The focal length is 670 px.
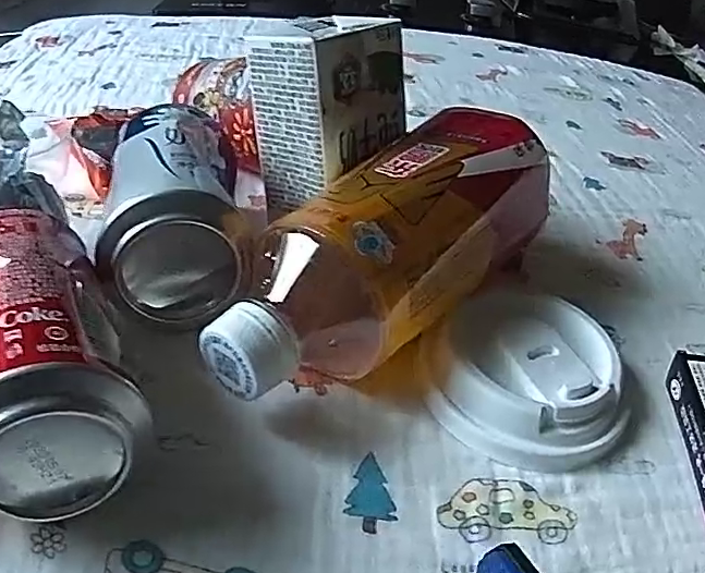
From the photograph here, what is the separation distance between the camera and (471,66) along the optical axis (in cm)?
62.1

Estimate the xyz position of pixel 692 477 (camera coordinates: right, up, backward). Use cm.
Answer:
(13.9, -6.9, -23.6)

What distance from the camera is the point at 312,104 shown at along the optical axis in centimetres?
26.8

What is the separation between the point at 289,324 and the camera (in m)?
0.22

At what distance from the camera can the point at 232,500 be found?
207mm

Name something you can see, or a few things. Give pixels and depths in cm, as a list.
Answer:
- small carton (331, 101): 26.9 cm
- white lid (539, 387): 24.1 cm
- silver can (167, 222): 23.5 cm
- orange drink bottle (397, 244): 23.2 cm
- red Coke can (29, 365): 15.7 cm

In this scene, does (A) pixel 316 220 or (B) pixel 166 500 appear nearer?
(B) pixel 166 500

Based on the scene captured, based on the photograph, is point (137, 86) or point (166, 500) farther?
point (137, 86)

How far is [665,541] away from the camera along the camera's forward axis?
0.690 ft

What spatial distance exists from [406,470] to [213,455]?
0.222 ft

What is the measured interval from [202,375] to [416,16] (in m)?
0.73

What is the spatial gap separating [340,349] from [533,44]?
756 millimetres

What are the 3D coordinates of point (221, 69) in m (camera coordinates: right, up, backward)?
(-0.070, 0.125, -0.364)

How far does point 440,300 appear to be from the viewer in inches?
9.98

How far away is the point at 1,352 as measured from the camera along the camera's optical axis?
16.0cm

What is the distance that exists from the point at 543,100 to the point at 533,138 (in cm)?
29.9

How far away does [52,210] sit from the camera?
9.45 inches

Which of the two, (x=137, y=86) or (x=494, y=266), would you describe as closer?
(x=494, y=266)
